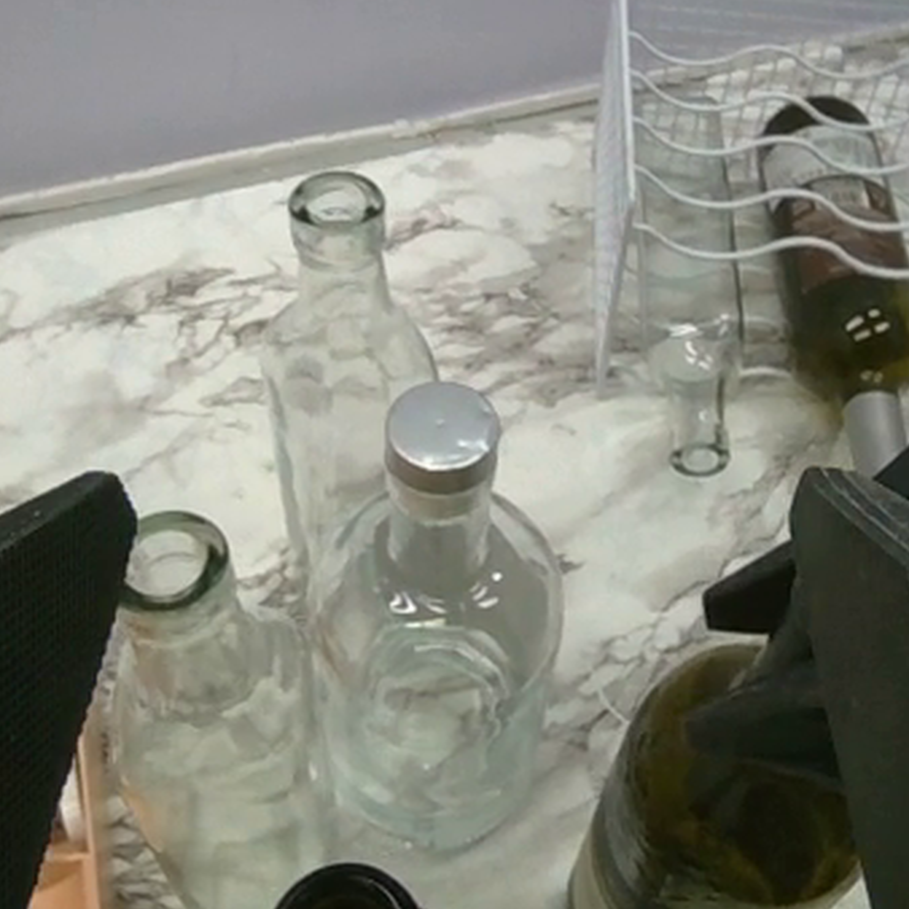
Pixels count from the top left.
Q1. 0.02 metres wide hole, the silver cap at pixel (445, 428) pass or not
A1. No.

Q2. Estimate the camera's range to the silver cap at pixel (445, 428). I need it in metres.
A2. 0.335

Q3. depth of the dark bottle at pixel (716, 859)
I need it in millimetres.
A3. 297

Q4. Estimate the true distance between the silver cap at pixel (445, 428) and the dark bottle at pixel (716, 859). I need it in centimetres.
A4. 13.5

